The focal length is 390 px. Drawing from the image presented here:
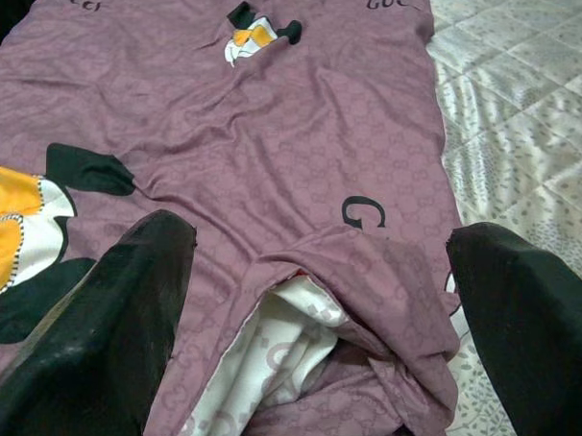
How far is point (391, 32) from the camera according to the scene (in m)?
0.56

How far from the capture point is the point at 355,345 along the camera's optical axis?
0.940ft

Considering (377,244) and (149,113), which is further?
(149,113)

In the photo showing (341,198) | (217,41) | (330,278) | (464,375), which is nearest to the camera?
(330,278)

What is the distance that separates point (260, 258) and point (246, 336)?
0.05 meters

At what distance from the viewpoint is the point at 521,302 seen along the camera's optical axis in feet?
0.23

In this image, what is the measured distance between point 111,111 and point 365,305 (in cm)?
40.1

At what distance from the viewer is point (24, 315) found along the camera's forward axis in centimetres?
32.6

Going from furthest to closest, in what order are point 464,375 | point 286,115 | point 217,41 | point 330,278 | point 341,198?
point 217,41, point 286,115, point 341,198, point 464,375, point 330,278

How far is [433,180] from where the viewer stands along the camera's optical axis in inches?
15.84

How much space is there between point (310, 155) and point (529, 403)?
0.38 m

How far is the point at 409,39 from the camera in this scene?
1.809ft

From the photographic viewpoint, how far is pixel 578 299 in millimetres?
63

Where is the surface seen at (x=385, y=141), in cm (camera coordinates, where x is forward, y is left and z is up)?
(43.5, -10.6, 8.5)

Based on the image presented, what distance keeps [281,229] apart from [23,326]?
23.1 cm

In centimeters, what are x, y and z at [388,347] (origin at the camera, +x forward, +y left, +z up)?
(25.6, -6.4, -8.5)

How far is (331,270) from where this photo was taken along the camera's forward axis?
0.24 metres

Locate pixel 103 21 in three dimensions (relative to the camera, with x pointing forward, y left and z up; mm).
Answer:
(590, 285, 298)

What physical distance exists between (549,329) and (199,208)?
35.3 centimetres

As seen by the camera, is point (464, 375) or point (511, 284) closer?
point (511, 284)

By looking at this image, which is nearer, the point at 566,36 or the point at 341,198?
the point at 341,198

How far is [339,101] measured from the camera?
473 mm

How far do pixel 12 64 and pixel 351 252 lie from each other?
54.7 cm
